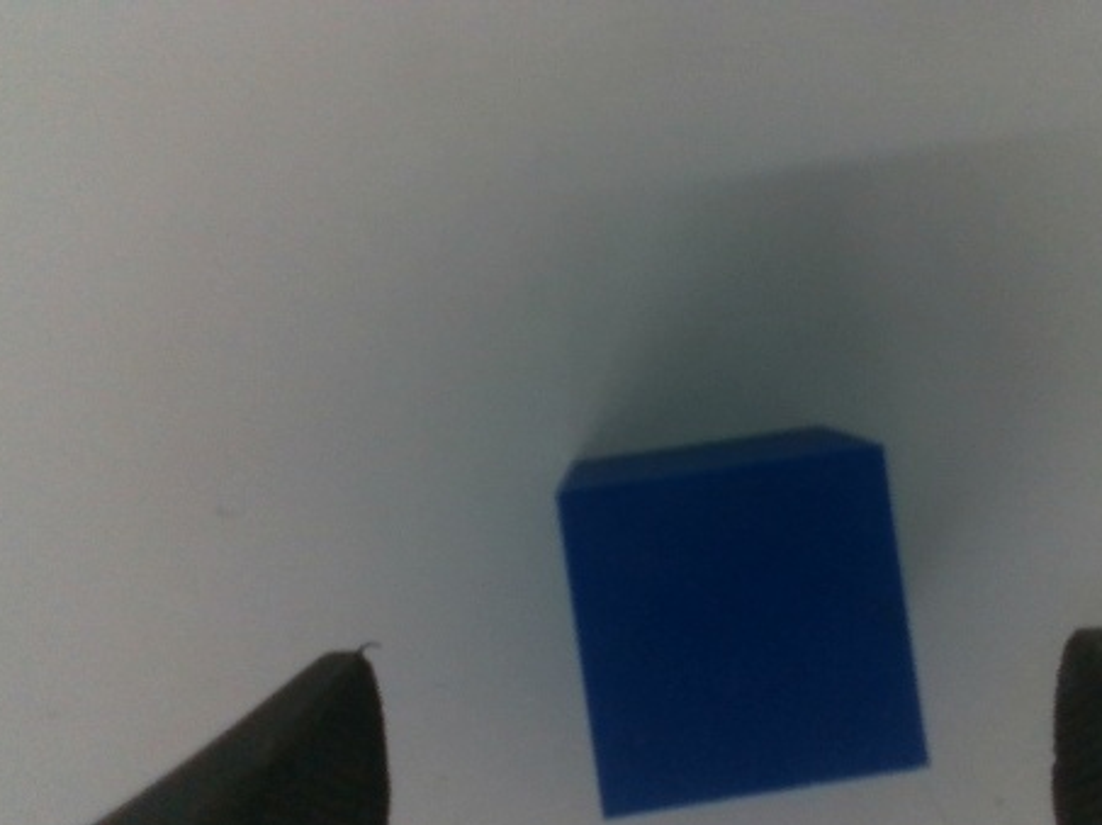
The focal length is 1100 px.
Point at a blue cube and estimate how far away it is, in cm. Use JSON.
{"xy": [740, 616], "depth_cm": 15.6}
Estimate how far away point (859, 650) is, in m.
0.16
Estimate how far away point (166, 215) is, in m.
0.20
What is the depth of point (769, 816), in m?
0.21
